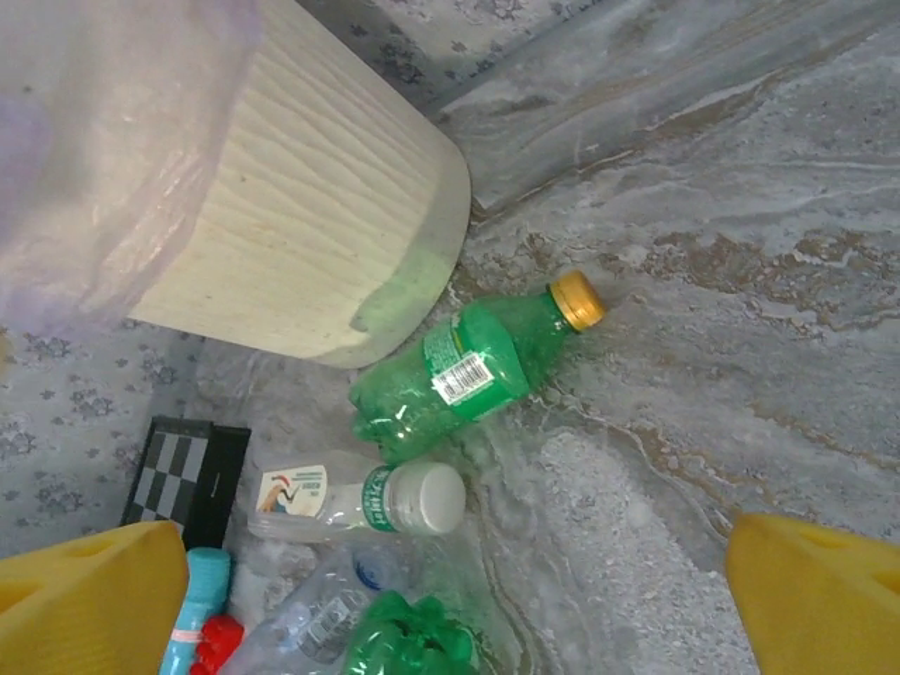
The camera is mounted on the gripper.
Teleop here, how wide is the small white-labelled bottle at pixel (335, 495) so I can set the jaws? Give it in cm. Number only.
5.0
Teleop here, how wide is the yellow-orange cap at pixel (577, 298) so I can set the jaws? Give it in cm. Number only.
2.0
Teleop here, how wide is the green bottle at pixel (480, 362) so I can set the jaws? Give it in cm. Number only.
5.4
